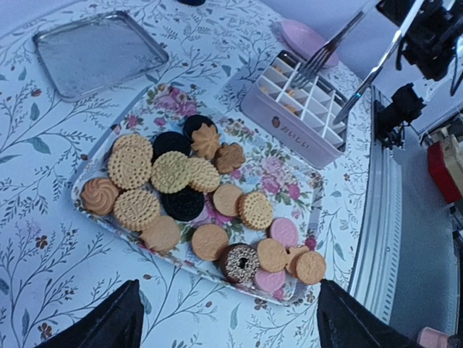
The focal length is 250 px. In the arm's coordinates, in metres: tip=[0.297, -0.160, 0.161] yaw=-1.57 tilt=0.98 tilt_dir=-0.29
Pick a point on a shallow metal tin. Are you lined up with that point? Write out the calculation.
Shallow metal tin: pixel (89, 54)
Going straight down, the gripper lands at: (166, 289)
Error right in the image ≈ -0.167 m
Error up in the image ≈ 0.308 m
Image right, in the arm's axes = (cos(yaw), sin(yaw)) = (cos(-1.57), sin(-1.57)) = (0.001, -1.000)
Image up, in the arm's axes = (-sin(yaw), cos(yaw)) = (1.000, 0.001)
Move = error right × image right + error up × image up = -0.167 × (0.001, -1.000) + 0.308 × (1.000, 0.001) = (0.308, 0.167) m
Goal = tip + move = (0.297, -0.160) + (0.308, 0.167) = (0.605, 0.007) m
Length of the move = √(0.308² + 0.167²) = 0.350 m
Lined up (within 0.02 m)? 0.350 ≥ 0.02, so no
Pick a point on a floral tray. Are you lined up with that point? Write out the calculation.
Floral tray: pixel (272, 170)
Going straight down, the gripper lands at: (166, 289)
Error right in the image ≈ 0.137 m
Error up in the image ≈ 0.165 m
Image right, in the arm's axes = (cos(yaw), sin(yaw)) = (cos(-1.57), sin(-1.57)) = (0.001, -1.000)
Image up, in the arm's axes = (-sin(yaw), cos(yaw)) = (1.000, 0.001)
Move = error right × image right + error up × image up = 0.137 × (0.001, -1.000) + 0.165 × (1.000, 0.001) = (0.165, -0.137) m
Goal = tip + move = (0.297, -0.160) + (0.165, -0.137) = (0.462, -0.297) m
Length of the move = √(0.165² + (-0.137)²) = 0.214 m
Lined up (within 0.02 m)? 0.214 ≥ 0.02, so no
